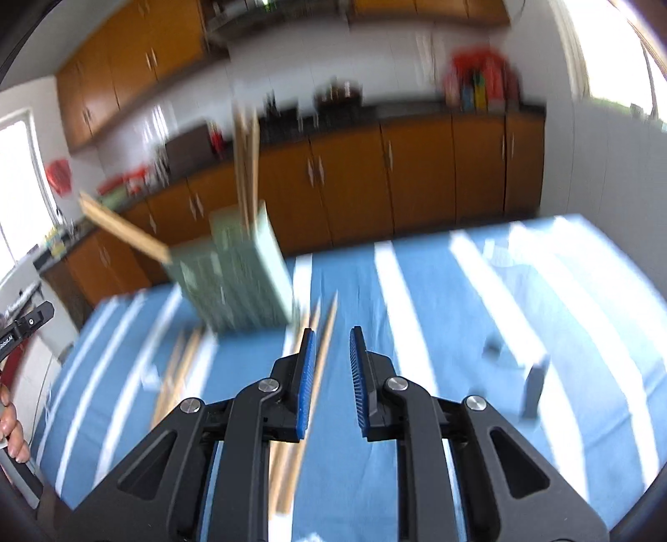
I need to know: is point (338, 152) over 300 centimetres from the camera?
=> nope
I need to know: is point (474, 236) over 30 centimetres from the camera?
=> yep
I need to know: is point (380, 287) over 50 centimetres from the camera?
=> nope
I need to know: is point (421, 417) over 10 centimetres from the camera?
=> nope
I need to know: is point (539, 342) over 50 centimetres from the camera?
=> nope
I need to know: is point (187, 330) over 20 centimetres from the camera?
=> yep
